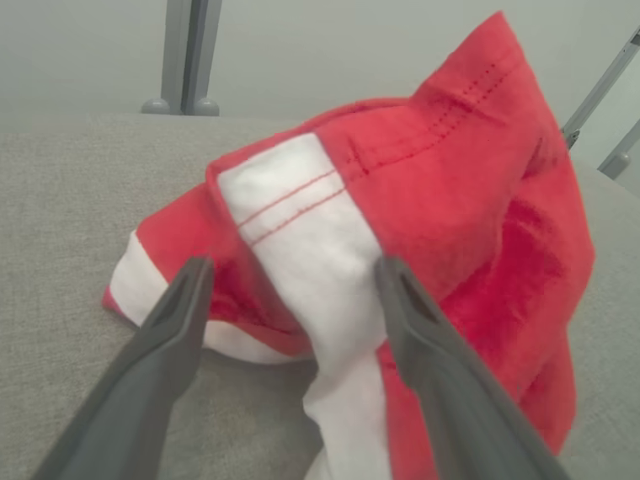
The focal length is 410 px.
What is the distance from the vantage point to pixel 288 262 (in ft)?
0.313

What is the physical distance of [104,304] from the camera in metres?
0.158

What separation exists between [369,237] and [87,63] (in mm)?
518

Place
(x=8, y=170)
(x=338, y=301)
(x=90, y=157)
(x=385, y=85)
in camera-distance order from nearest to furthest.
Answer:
1. (x=338, y=301)
2. (x=8, y=170)
3. (x=90, y=157)
4. (x=385, y=85)

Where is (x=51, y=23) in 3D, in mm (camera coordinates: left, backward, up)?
(297, -425, 240)

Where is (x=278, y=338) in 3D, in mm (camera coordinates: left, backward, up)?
(14, -144, -34)

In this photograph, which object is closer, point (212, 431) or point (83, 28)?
point (212, 431)

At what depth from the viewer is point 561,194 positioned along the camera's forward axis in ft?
0.450

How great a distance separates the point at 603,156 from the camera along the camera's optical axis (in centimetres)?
102.3

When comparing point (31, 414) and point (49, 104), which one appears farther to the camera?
point (49, 104)

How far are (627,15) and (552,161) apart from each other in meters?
1.021

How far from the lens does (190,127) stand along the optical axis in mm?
294

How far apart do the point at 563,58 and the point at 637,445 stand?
90.2cm

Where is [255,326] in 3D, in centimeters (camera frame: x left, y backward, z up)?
(2.1, -14.1, -2.9)

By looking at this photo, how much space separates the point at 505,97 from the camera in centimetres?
12.1

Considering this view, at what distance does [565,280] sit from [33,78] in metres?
0.563

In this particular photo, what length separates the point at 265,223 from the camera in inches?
3.64

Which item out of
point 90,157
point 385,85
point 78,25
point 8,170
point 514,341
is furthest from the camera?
point 385,85

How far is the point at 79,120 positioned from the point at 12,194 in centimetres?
9.6

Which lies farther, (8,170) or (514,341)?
(8,170)

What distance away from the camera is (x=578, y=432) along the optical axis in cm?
18.9

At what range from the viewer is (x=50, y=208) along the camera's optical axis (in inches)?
7.44

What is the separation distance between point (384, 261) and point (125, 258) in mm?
106
